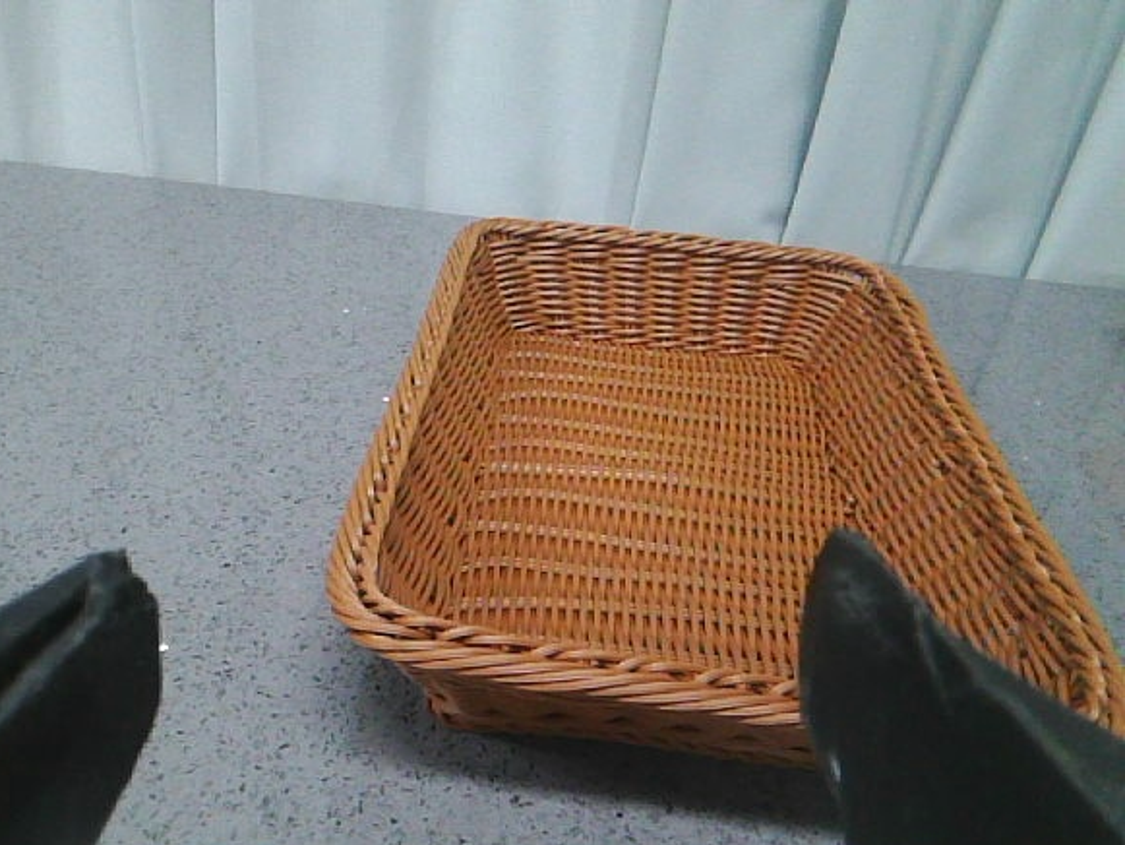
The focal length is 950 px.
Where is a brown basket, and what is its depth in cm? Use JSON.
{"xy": [632, 431], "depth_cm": 47.0}
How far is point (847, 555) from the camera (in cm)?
9.8
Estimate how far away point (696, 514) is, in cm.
41.8
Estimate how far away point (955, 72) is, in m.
0.65
